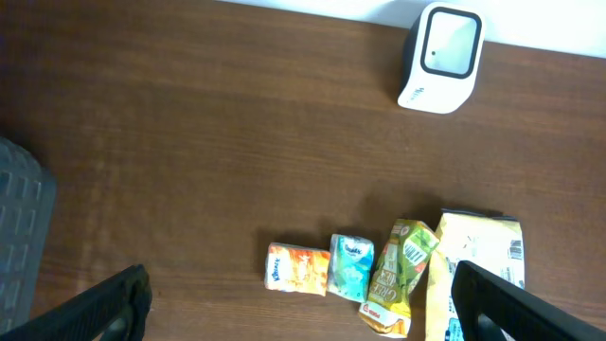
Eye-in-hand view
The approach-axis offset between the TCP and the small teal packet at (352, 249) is 225 mm.
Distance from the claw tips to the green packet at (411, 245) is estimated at 296 mm.
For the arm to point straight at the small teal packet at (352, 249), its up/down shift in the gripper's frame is 179 mm down.
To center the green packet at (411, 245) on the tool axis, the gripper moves 125 mm right and 163 mm down.
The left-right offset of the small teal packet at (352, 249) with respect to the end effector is 59 mm right.
